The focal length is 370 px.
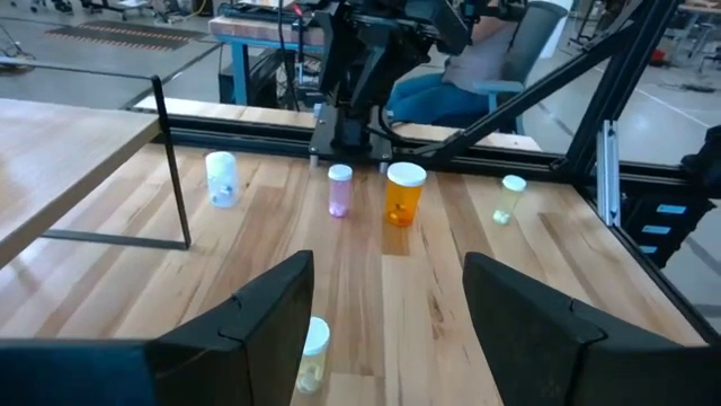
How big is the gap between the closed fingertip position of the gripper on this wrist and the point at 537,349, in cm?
4.6

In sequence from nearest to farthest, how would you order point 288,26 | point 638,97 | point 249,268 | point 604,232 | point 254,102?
point 249,268
point 604,232
point 288,26
point 254,102
point 638,97

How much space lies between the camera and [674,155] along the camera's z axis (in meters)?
2.716

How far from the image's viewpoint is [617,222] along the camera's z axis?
1.656 ft

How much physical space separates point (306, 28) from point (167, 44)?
3313 mm

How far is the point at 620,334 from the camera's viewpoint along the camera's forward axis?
2.40 inches

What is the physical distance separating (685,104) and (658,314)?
4.813m

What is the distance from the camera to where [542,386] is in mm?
70

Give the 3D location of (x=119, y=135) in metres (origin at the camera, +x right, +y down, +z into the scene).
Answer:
(-0.178, -0.051, 0.265)

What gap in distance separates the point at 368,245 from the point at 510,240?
0.180 meters

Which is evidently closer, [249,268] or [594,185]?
[249,268]

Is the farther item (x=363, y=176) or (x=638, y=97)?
(x=638, y=97)

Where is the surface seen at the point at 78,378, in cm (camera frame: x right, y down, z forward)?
(-2.7, 1.6, 3.4)

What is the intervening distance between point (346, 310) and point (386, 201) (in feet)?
0.531

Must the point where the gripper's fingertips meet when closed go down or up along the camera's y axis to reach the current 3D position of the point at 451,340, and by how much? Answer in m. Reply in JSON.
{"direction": "down", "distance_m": 0.101}

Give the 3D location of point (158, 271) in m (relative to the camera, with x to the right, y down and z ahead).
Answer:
(-0.200, 0.064, 0.354)

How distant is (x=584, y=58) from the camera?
47.6cm

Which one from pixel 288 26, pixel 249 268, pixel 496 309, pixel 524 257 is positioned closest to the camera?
pixel 496 309

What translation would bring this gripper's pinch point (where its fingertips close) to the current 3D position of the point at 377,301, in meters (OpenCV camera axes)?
(0.004, 0.073, 0.244)

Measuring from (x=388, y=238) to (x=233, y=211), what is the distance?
0.190 m

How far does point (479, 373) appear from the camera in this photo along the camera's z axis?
0.301 meters

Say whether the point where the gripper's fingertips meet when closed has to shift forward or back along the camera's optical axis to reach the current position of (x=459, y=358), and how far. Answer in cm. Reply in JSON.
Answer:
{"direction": "forward", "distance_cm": 20.1}

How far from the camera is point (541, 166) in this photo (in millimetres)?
586

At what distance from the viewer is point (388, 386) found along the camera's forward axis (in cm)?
28.4

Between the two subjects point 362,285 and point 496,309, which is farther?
point 362,285

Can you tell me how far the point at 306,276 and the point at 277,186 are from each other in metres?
0.421

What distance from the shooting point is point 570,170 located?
1.880ft
